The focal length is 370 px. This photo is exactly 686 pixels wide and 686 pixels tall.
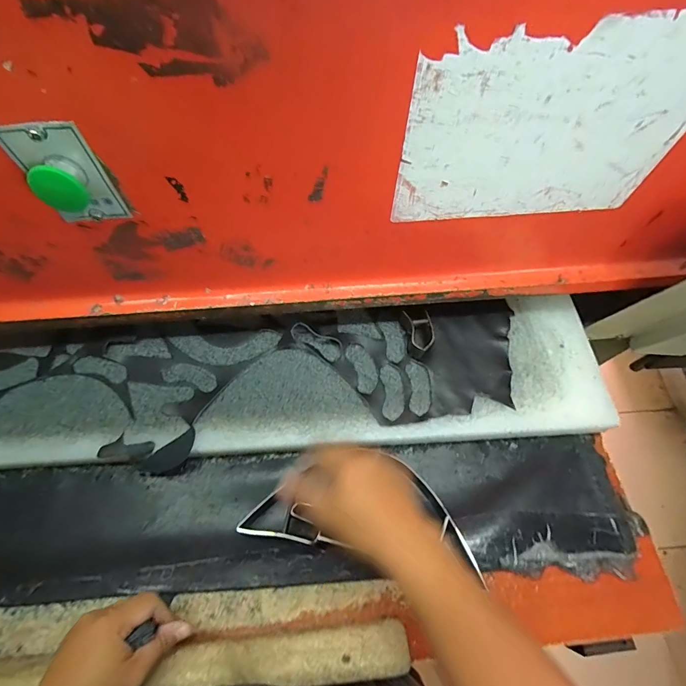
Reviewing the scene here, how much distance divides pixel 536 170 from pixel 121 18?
33.9 cm

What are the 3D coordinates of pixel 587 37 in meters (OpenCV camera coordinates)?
(0.165, -0.205, 0.256)

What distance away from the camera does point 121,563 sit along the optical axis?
15.85 inches

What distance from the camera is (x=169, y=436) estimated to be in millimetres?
443

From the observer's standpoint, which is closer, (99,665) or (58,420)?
(99,665)

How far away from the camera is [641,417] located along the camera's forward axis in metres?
1.647

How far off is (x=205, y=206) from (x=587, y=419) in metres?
0.509

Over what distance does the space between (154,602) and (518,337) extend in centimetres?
52.1

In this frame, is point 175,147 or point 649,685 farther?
point 649,685

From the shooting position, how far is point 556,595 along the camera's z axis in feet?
1.320

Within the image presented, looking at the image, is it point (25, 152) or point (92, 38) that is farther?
point (25, 152)

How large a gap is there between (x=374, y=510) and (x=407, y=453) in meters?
0.179

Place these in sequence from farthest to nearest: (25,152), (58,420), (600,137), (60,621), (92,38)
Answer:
1. (58,420)
2. (60,621)
3. (600,137)
4. (25,152)
5. (92,38)

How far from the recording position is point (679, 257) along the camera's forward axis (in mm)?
494

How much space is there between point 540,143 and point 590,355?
315mm

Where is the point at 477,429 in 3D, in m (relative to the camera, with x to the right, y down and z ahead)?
(0.170, 0.110, 0.467)

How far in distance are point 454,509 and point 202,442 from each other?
1.040ft

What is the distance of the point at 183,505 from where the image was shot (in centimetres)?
44.3

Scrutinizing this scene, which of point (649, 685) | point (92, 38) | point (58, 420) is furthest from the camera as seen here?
point (649, 685)

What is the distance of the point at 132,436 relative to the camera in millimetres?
442

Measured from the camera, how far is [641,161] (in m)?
0.352

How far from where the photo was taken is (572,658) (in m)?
1.278

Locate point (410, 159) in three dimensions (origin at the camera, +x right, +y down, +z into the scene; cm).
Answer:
(5.9, -15.8, 32.5)
